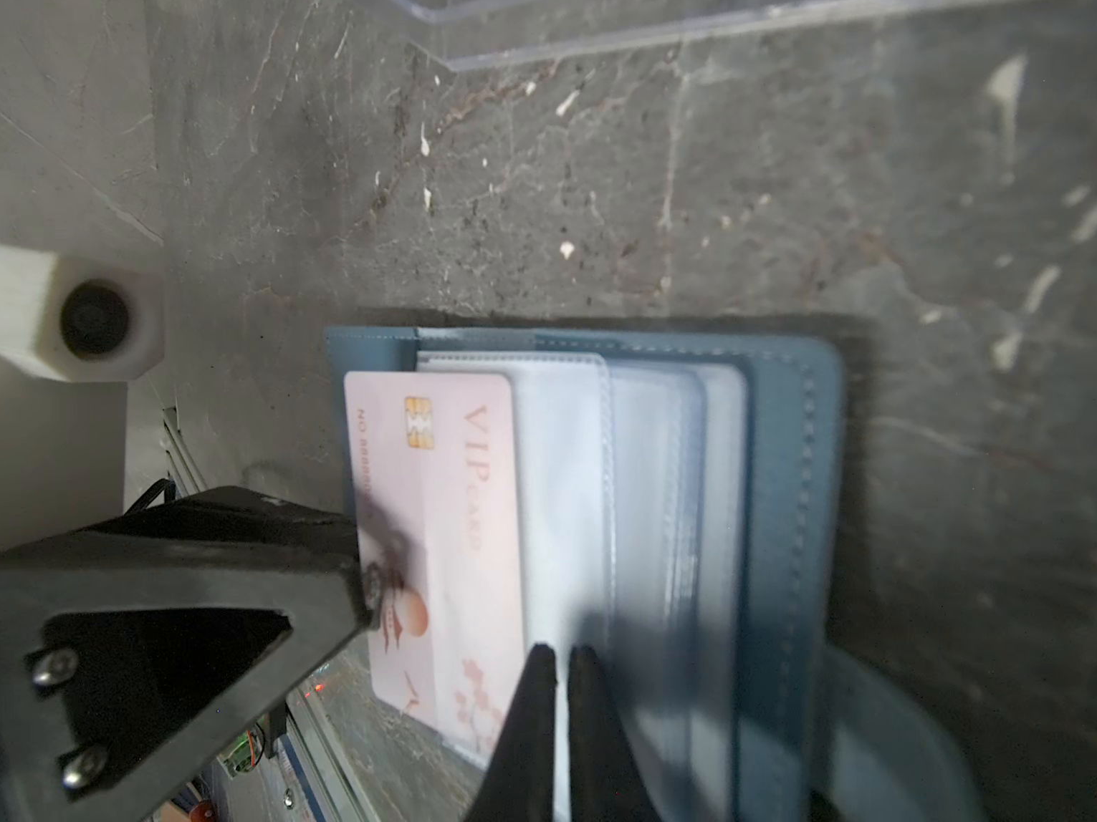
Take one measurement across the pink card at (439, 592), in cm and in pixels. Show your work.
Actual span ≈ 8.5 cm
Edge pixels: (427, 373), (447, 736)
Span in pixels = sqrt((447 - 427)^2 + (736 - 373)^2) = 364 px
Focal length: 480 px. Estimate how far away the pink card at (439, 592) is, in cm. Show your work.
Depth = focal length * actual span / span in pixels = 480 * 8.5 / 364 = 11.2 cm
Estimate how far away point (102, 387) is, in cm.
12.9
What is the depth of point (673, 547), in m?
0.08
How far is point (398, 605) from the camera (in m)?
0.12
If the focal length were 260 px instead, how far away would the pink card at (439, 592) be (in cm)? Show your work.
Depth = focal length * actual span / span in pixels = 260 * 8.5 / 364 = 6.1 cm
